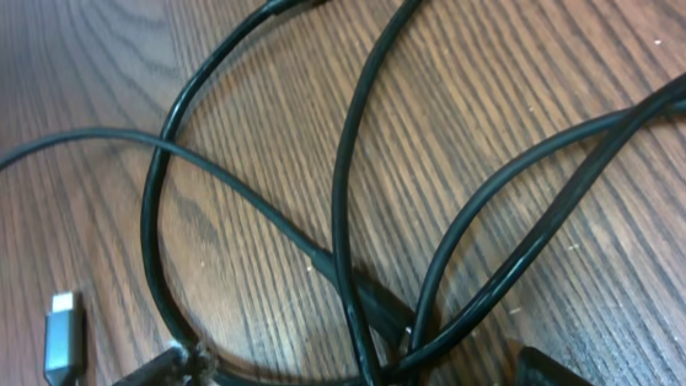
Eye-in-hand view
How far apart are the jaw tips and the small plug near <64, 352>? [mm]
114 mm
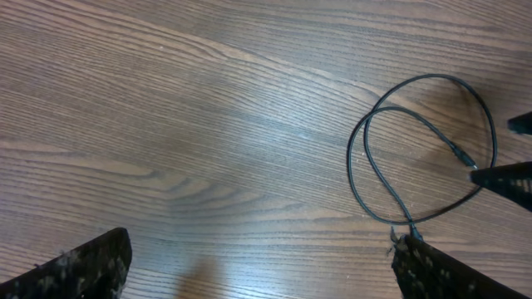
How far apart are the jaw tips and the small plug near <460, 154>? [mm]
367 mm
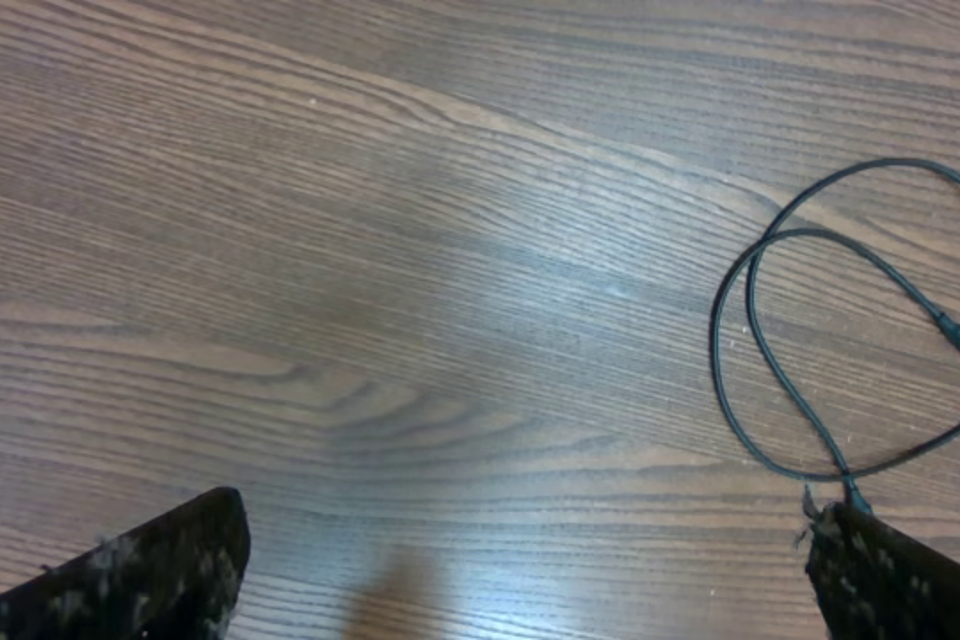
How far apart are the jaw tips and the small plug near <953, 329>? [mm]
365 mm
